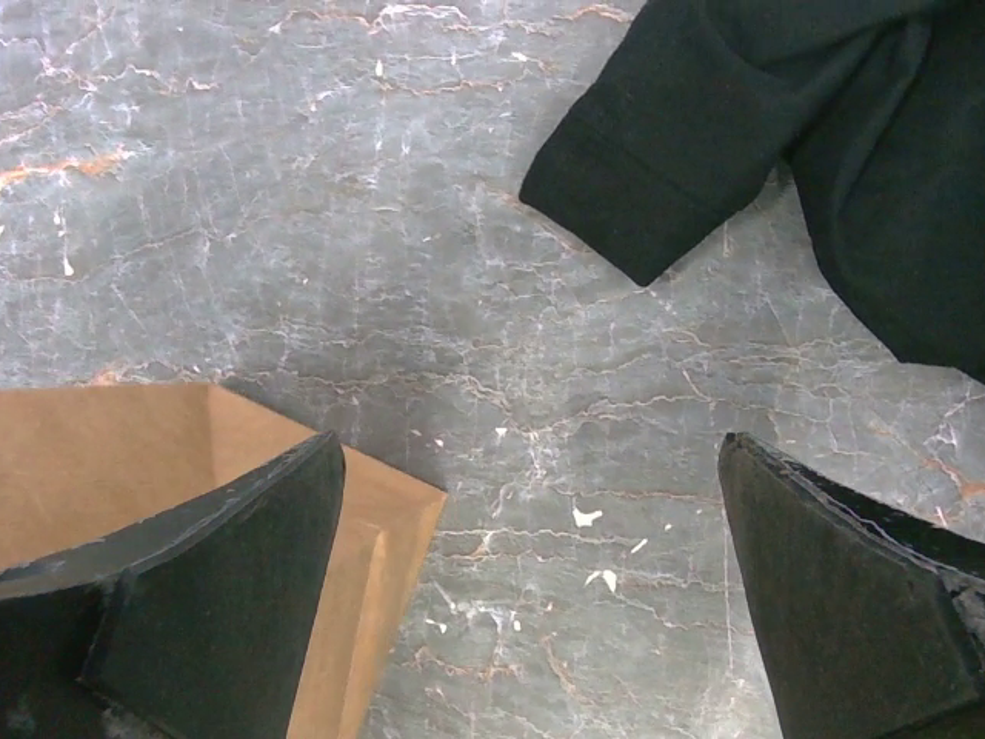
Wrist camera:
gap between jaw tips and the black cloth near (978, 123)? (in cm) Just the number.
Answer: 15.3
